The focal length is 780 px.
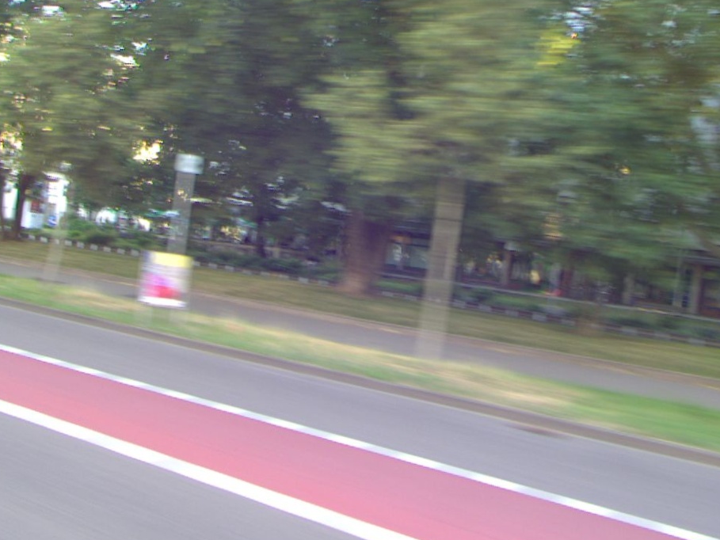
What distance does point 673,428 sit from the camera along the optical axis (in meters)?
9.37

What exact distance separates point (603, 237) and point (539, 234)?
1.24 m

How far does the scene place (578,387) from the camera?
1186 centimetres

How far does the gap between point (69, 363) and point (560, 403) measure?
6.20 m

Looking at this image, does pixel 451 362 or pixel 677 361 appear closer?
pixel 451 362

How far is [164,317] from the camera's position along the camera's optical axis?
1422cm

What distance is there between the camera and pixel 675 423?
30.6 feet

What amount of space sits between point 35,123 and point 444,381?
990 centimetres

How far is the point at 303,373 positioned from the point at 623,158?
8.22 m

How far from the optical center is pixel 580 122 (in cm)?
1453

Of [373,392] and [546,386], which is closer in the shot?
[373,392]

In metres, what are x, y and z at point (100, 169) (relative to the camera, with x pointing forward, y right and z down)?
(15.93, -5.38, -1.99)

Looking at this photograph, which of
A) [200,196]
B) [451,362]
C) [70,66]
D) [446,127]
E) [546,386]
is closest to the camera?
[446,127]

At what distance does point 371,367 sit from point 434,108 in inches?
141

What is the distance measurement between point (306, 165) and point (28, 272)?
8.88 meters

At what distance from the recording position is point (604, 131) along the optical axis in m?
14.5

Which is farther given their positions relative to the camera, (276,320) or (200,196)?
(200,196)

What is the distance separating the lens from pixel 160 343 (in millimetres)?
12262

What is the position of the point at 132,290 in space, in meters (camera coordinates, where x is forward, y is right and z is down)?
(19.33, -5.70, 0.51)

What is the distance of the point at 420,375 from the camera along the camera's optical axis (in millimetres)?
11148

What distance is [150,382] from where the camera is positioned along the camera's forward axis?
336 inches

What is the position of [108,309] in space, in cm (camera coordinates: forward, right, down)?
(1508, -492, 74)

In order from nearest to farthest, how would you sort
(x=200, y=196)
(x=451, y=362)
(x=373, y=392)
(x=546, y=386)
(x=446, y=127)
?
(x=373, y=392)
(x=446, y=127)
(x=546, y=386)
(x=451, y=362)
(x=200, y=196)
